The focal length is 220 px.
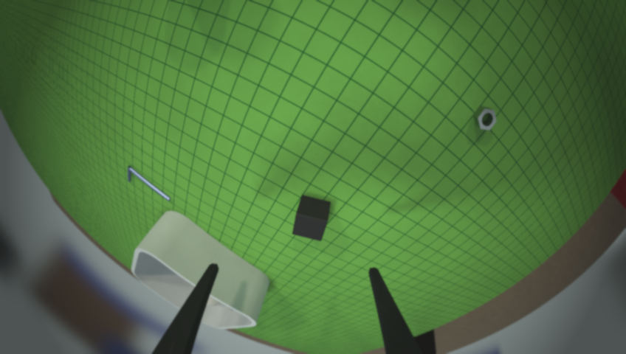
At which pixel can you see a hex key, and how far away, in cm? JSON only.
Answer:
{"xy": [145, 181], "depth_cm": 18.2}

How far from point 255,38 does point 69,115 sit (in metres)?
0.28

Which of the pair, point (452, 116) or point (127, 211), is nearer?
point (452, 116)

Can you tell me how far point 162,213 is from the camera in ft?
0.69

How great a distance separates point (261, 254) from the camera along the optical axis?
8.33 inches

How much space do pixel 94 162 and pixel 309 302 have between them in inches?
13.19

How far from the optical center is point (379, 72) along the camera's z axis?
10.8 centimetres

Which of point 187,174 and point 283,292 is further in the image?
point 283,292

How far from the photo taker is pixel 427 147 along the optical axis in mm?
127

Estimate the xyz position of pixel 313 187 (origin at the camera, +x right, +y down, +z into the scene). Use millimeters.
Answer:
(0, 7, 156)

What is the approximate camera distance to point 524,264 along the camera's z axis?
17.4 cm

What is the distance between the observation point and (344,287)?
225 mm

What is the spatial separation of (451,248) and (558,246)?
18.9cm

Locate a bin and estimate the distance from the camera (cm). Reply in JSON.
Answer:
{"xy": [190, 263], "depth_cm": 17.8}

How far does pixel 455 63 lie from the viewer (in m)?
0.10

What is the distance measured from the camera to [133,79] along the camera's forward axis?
0.417 feet

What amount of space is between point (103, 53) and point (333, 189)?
0.769ft

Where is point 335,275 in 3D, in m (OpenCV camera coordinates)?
(0.023, 0.100, 0.213)

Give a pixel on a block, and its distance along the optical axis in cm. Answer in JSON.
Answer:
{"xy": [311, 217], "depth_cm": 14.4}

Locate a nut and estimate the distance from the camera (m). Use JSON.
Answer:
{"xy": [488, 120], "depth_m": 0.106}
